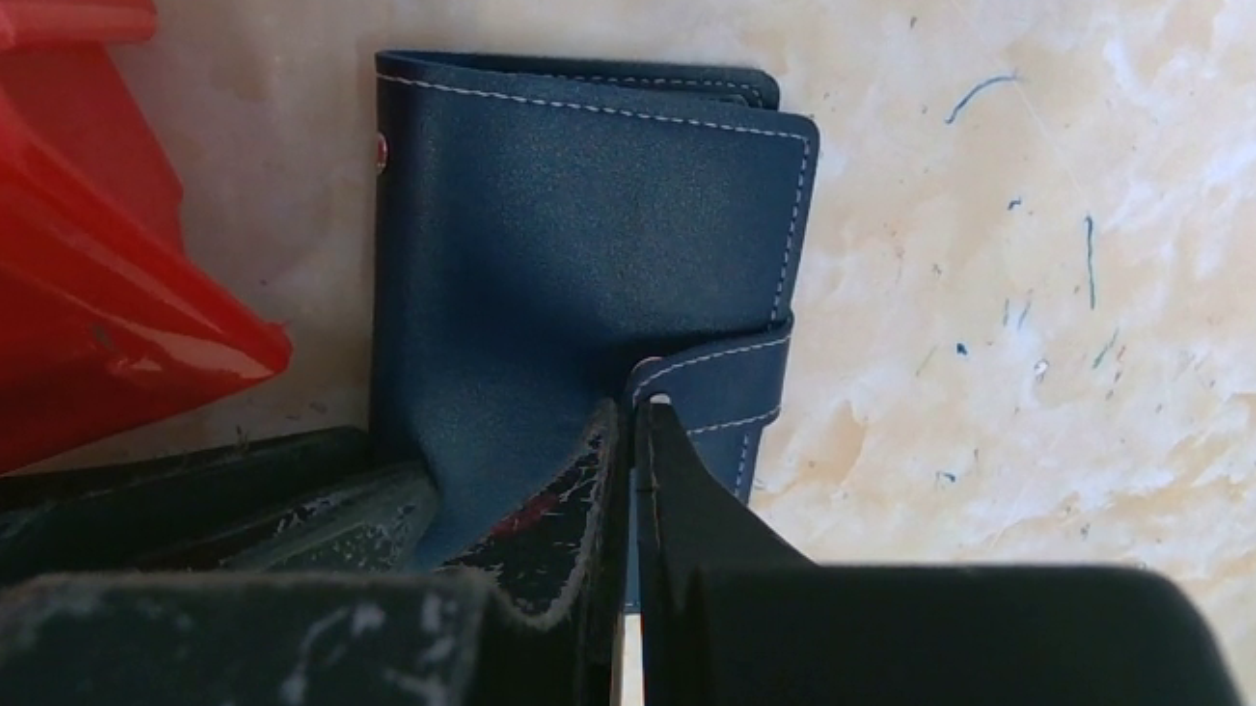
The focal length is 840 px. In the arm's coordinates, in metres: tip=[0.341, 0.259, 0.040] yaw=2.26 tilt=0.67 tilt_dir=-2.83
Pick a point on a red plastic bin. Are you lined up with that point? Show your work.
Red plastic bin: at (43, 332)
Where the gripper would land if lowered vertically: (617, 386)
Gap right in the image ≈ -0.086 m
Gap up in the image ≈ 0.023 m
Image right, in the arm's axes = (cos(yaw), sin(yaw)) = (cos(2.26), sin(2.26)) = (-0.636, 0.772)
Image up, in the arm's axes = (-sin(yaw), cos(yaw)) = (-0.772, -0.636)
Move = gap right * image right + gap up * image up = -0.086 * (-0.636, 0.772) + 0.023 * (-0.772, -0.636) = (0.037, -0.081) m
Goal = tip + move = (0.341, 0.259) + (0.037, -0.081) = (0.378, 0.178) m
Length of the move = sqrt(0.037^2 + (-0.081)^2) = 0.089 m
Lined up (within 0.02 m)? 0.089 >= 0.02, so no
